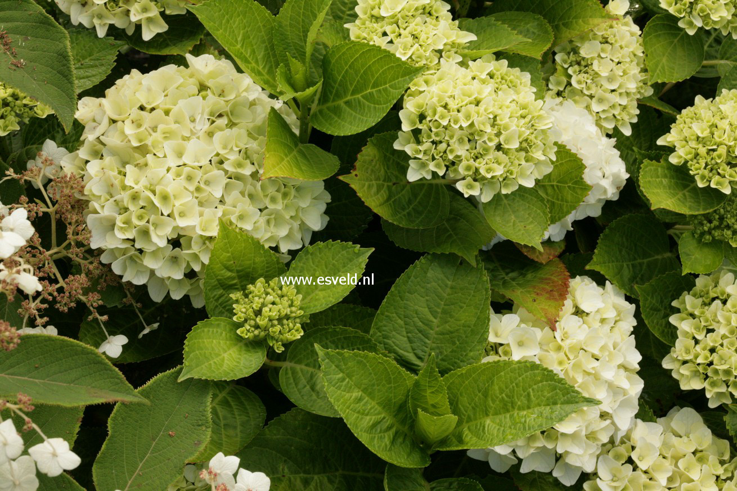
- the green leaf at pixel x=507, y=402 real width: 5.3 cm
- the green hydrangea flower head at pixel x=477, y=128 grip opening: 10.8 cm
